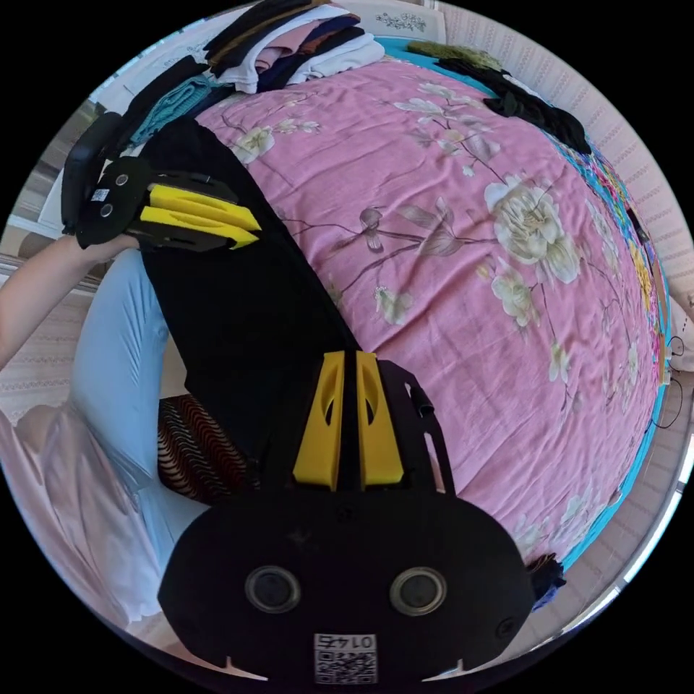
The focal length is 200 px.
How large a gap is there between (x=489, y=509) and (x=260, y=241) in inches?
14.32

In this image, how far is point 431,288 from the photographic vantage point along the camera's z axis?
0.524 ft

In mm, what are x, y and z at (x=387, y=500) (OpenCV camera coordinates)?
(11, 41, 46)

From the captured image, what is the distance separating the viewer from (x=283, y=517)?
0.041 meters

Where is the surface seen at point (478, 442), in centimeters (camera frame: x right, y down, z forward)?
(12.1, 8.4, 15.2)

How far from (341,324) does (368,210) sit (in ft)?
0.381

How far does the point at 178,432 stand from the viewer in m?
0.312

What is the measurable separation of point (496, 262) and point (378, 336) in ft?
0.469

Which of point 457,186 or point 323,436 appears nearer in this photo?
point 323,436

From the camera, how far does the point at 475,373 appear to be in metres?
0.154

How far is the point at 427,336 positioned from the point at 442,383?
0.136 feet

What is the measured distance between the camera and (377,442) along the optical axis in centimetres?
6.8

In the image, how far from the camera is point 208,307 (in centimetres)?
16.5

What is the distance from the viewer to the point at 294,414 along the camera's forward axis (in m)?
0.078

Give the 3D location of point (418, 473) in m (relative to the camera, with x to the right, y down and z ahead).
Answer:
(0.023, 0.040, 0.057)

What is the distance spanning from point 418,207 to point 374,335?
139mm

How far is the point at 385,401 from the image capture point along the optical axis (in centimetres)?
8.4

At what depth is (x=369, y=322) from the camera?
16.3 centimetres

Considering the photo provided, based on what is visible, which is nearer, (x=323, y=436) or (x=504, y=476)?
(x=323, y=436)

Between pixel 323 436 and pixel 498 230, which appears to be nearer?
pixel 323 436

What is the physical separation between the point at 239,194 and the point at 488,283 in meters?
0.280
